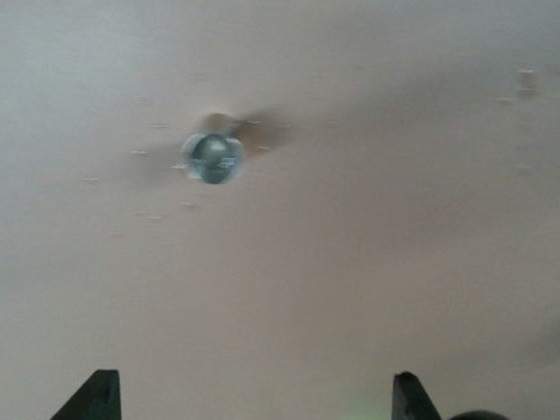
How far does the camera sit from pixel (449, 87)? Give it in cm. 52.5 centimeters.
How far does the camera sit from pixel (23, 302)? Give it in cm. 56.1 centimeters.
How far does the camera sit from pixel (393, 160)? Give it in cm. 54.8 centimeters.
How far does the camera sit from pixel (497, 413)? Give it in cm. 70.4 centimeters.
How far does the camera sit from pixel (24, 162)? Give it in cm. 50.3 centimeters.
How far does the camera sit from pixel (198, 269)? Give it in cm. 57.0 centimeters.
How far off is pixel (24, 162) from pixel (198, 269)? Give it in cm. 22.6 centimeters.
